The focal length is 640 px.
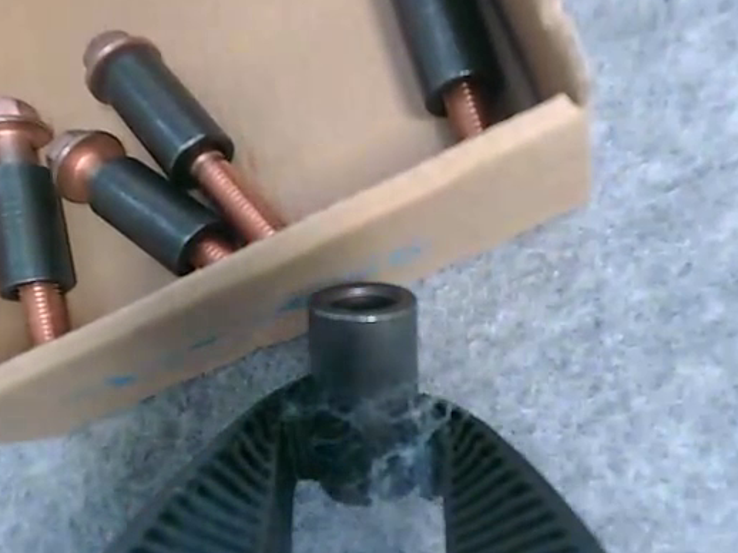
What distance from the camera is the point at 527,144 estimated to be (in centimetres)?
9.3

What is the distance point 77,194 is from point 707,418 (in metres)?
0.159

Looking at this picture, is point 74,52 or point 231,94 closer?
point 231,94

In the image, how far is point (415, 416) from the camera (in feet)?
0.351

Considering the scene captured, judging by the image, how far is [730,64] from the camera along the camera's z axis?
0.429 ft

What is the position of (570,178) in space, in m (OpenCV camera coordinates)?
(0.037, -0.018, 0.115)

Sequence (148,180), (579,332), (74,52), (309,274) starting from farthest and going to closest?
(74,52), (148,180), (579,332), (309,274)

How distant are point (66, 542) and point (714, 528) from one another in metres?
0.158

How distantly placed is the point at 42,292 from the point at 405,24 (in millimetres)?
115

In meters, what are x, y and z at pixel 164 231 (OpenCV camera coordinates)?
(-0.048, -0.011, 0.156)

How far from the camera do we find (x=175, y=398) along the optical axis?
16.9 centimetres

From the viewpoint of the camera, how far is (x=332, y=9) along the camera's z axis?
0.165 m

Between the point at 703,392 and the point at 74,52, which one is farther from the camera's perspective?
the point at 74,52

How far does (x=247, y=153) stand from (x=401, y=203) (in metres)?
0.082

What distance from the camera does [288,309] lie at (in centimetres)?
13.2

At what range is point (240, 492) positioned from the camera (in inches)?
3.78

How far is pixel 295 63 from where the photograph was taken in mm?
167
